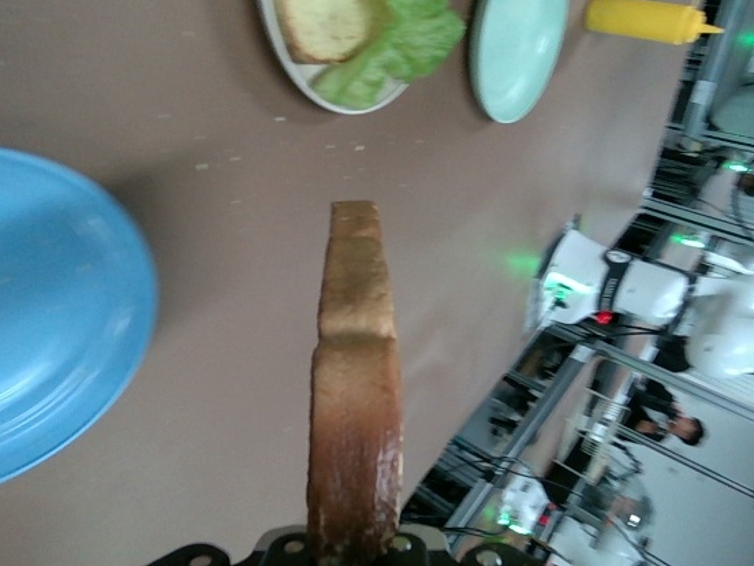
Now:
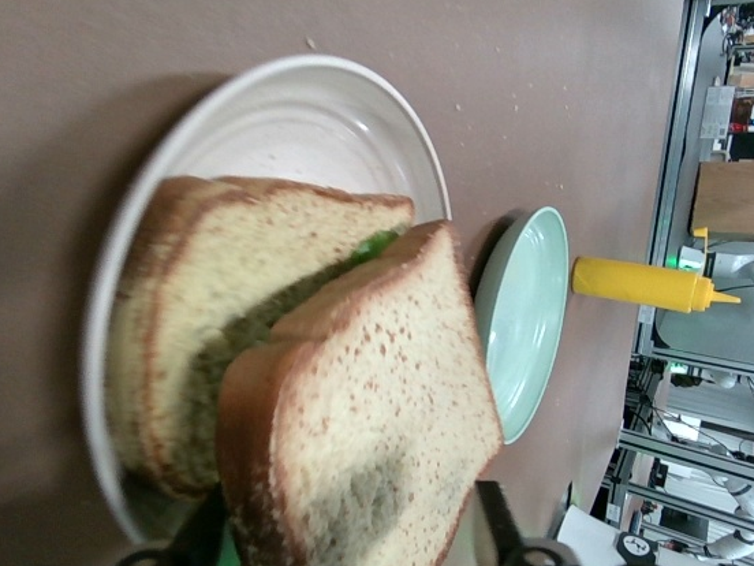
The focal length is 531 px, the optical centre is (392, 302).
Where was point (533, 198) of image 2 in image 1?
out of view
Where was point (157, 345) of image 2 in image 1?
out of view
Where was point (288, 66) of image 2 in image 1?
out of view
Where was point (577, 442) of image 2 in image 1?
[586, 180]
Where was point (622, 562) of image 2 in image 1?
[605, 268]
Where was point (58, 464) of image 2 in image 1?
[257, 19]
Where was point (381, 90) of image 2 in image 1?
out of view
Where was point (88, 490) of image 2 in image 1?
[267, 37]
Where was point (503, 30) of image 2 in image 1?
out of view
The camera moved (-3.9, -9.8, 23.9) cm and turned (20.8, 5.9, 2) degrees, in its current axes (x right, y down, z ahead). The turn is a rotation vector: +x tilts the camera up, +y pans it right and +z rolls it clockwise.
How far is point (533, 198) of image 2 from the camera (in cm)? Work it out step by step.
In image 1: out of view, so can't triangulate
Depth ≈ 48.2 cm
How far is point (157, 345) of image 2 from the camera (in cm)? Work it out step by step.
In image 1: out of view, so can't triangulate
Depth ≈ 14.1 cm
